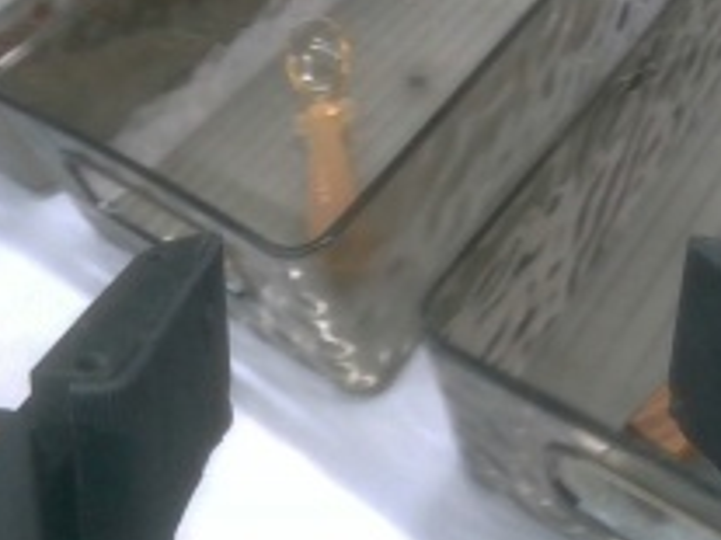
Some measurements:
Relative to the camera, the spot at x=520, y=26 sits at a depth of 0.211 m.
The camera sees the spot at x=628, y=468 at a depth of 0.140 m.
By my estimate, the spot at x=50, y=15 is 0.285 m from the camera.
